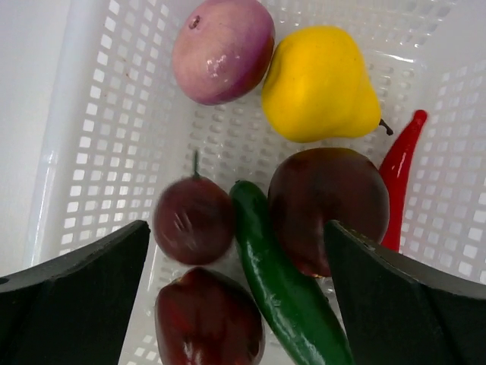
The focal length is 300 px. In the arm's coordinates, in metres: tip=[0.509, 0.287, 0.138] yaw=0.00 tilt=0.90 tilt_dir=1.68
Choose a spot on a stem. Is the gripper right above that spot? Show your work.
Stem: pixel (382, 122)
Spot straight below the gripper: (249, 214)
Offset right in the picture ≈ 0.101 m
Offset up in the picture ≈ 0.072 m
Picture right, in the arm's axes = (cos(yaw), sin(yaw)) = (cos(0.00), sin(0.00)) = (1.000, 0.000)
Picture up, in the arm's axes = (-sin(yaw), cos(yaw)) = (0.000, 1.000)
Move = offset right * picture right + offset up * picture up = 0.101 * (1.000, 0.000) + 0.072 * (0.000, 1.000) = (0.101, 0.072) m
New position = tip + move = (0.509, 0.287) + (0.101, 0.072) = (0.610, 0.359) m
Length of the move = sqrt(0.101^2 + 0.072^2) = 0.124 m
Lined up (within 0.02 m)? 0.124 >= 0.02, so no
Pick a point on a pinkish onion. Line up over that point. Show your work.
Pinkish onion: pixel (225, 42)
Spot straight below the gripper: (249, 214)
Offset right in the picture ≈ -0.012 m
Offset up in the picture ≈ 0.109 m
Picture right, in the arm's axes = (cos(yaw), sin(yaw)) = (cos(0.00), sin(0.00)) = (1.000, 0.000)
Picture up, in the arm's axes = (-sin(yaw), cos(yaw)) = (0.000, 1.000)
Move = offset right * picture right + offset up * picture up = -0.012 * (1.000, 0.000) + 0.109 * (0.000, 1.000) = (-0.012, 0.109) m
New position = tip + move = (0.509, 0.287) + (-0.012, 0.109) = (0.497, 0.396) m
Length of the move = sqrt((-0.012)^2 + 0.109^2) = 0.110 m
Lined up already (within 0.02 m)? 0.110 >= 0.02, so no
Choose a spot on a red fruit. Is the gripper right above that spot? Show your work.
Red fruit: pixel (208, 319)
Spot straight below the gripper: (249, 214)
Offset right in the picture ≈ -0.024 m
Offset up in the picture ≈ -0.066 m
Picture right, in the arm's axes = (cos(yaw), sin(yaw)) = (cos(0.00), sin(0.00)) = (1.000, 0.000)
Picture up, in the arm's axes = (-sin(yaw), cos(yaw)) = (0.000, 1.000)
Move = offset right * picture right + offset up * picture up = -0.024 * (1.000, 0.000) + (-0.066) * (0.000, 1.000) = (-0.024, -0.066) m
New position = tip + move = (0.509, 0.287) + (-0.024, -0.066) = (0.485, 0.221) m
Length of the move = sqrt((-0.024)^2 + (-0.066)^2) = 0.070 m
Lined up (within 0.02 m)? 0.070 >= 0.02, so no
